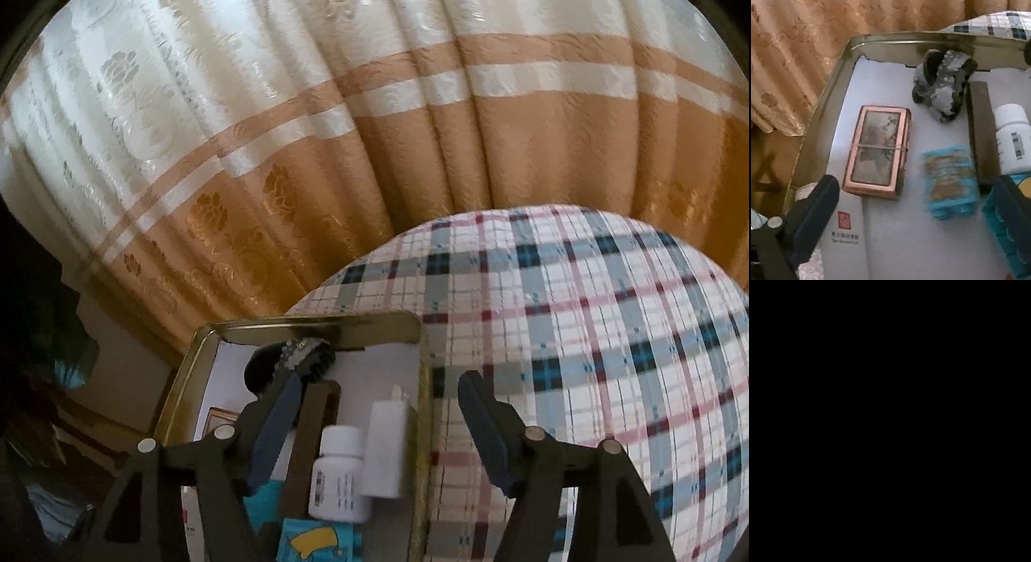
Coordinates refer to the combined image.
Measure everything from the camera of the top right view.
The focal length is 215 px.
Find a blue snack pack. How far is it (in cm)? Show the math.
Location: (950, 182)
Edge pixels: (925, 187), (977, 178)
Span in pixels = √((977 - 925)² + (187 - 178)²) = 53 px
Actual span ≈ 3.1 cm
Depth = focal length · actual span / span in pixels = 215 · 3.1 / 53 = 12.6 cm
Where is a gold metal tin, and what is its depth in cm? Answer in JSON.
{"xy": [824, 104], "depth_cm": 15.9}
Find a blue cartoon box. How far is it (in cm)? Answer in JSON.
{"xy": [1027, 227], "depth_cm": 6.6}
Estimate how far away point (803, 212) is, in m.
0.073
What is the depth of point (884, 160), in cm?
14.9
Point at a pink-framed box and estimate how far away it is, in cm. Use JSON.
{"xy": [878, 152], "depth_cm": 15.2}
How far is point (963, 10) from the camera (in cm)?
35.7
